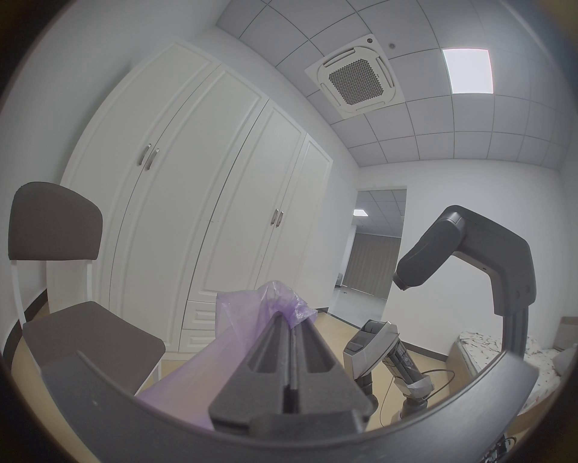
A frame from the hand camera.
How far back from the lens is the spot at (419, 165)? 79.9 inches
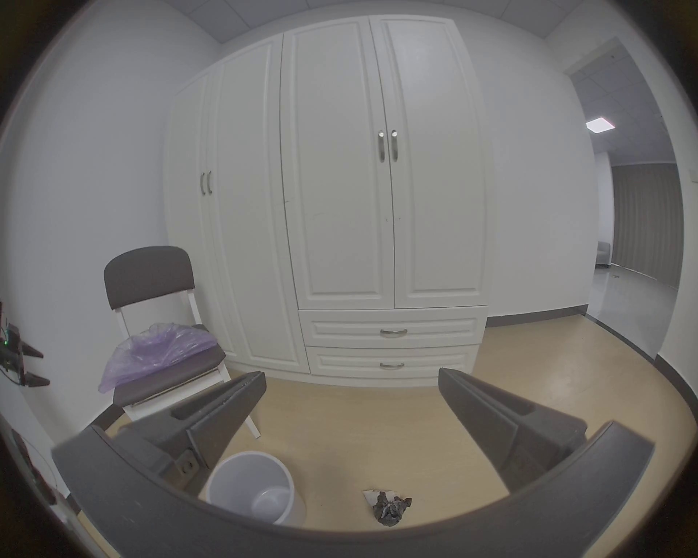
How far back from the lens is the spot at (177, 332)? 18.7 inches
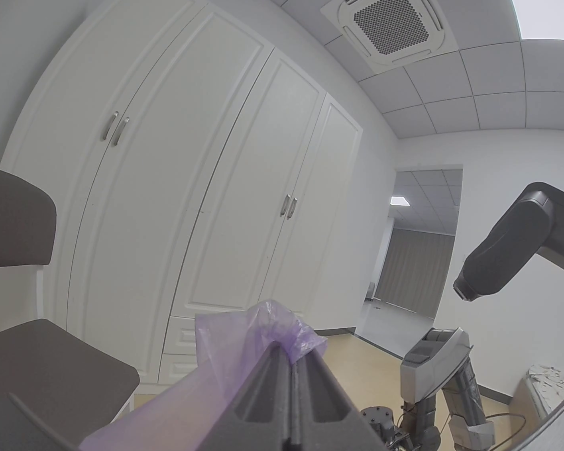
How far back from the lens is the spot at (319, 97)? 42.2 inches
